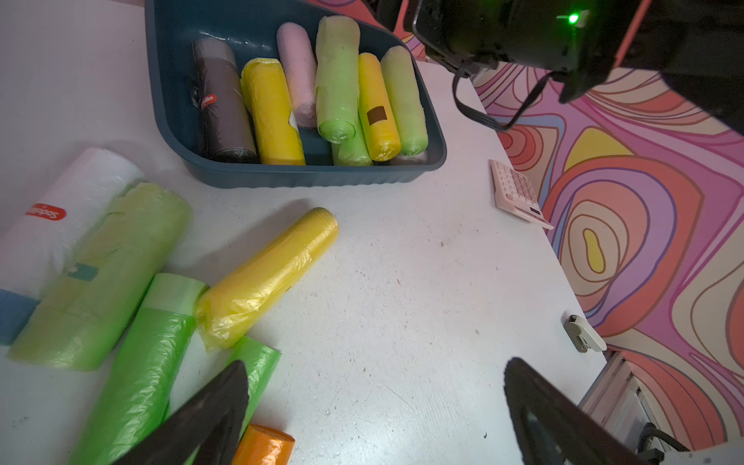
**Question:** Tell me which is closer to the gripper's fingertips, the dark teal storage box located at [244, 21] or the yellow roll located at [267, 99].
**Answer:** The yellow roll

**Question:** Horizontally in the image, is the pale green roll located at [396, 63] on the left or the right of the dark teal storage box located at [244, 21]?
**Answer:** Right

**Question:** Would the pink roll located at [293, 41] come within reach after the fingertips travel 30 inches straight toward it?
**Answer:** Yes

